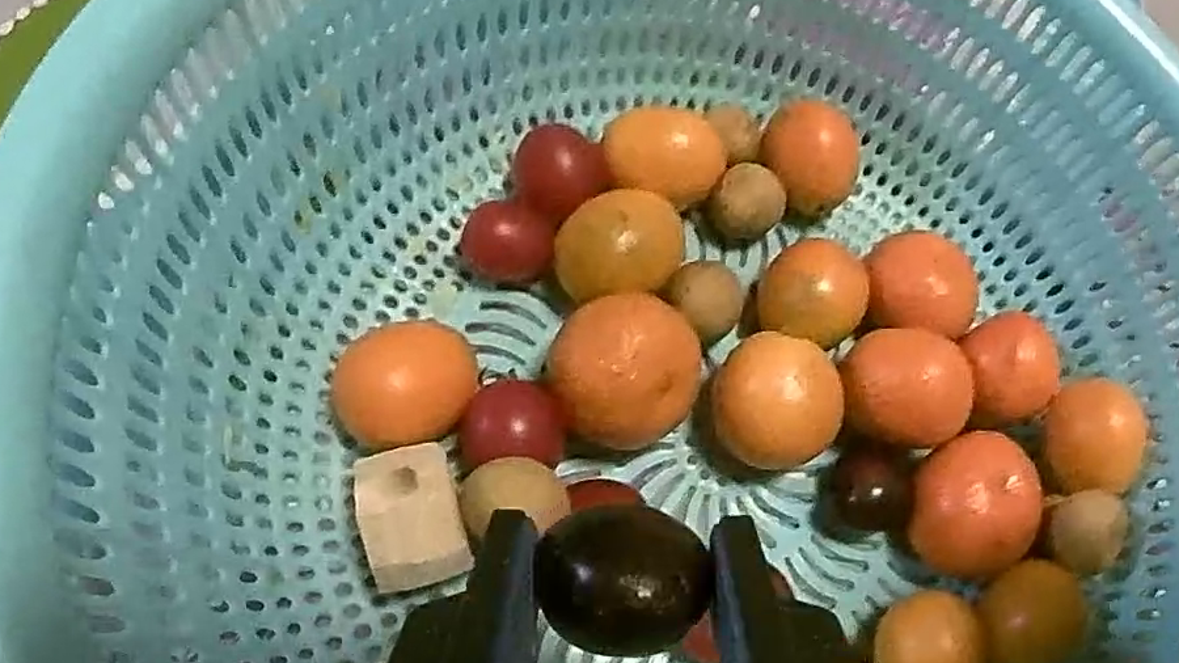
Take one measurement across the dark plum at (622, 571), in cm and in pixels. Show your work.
Physical size ≈ 2.3 cm
Endpoints: (610, 505), (638, 657)
Size in the image = sqrt((638 - 610)^2 + (657 - 505)^2) = 155 px
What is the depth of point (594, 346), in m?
0.21
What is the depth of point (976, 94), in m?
0.26
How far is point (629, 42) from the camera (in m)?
0.26
